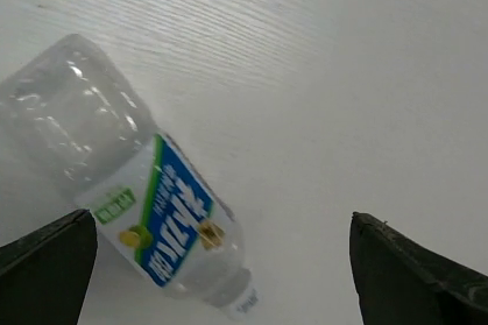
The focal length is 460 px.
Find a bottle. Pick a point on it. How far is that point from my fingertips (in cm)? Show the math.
Where the fingertips would meet: at (220, 222), depth ≈ 14.9 cm
Bottle: at (76, 114), depth ≈ 23.0 cm
Forward = object depth - fingertip depth = 23.0 - 14.9 = 8.1 cm
Right of the fingertips ≈ -7.6 cm
Down from the fingertips ≈ -4.5 cm
Straight-line distance = √(forward² + right² + down²) = √(8.1² + (-7.6)² + (-4.5)²) = 12.0 cm
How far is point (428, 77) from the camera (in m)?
0.341
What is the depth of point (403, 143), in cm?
34.8
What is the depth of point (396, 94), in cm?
33.8
